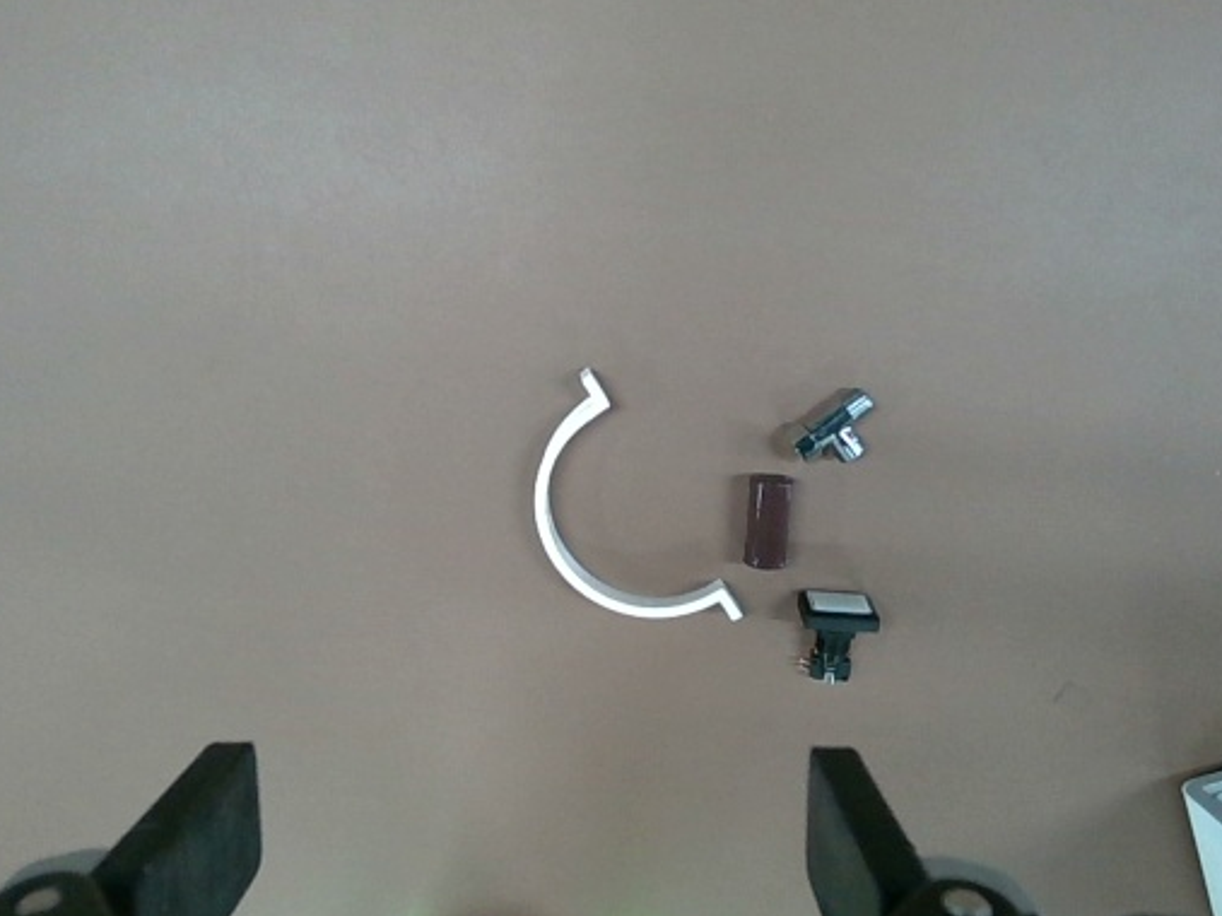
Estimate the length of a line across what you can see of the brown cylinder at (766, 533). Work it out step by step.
True span ≈ 6.2 cm
Edge pixels: (764, 568), (771, 477)
Apparent span = sqrt((771 - 764)^2 + (568 - 477)^2) = 91 px
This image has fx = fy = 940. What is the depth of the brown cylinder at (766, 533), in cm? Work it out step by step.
Depth = focal length * true span / apparent span = 940 * 6.2 / 91 = 64.0 cm
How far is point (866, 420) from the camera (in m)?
0.635
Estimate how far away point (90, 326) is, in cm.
64.1
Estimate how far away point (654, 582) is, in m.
0.662
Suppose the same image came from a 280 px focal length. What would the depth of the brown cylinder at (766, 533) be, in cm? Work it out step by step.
Depth = focal length * true span / apparent span = 280 * 6.2 / 91 = 19.1 cm
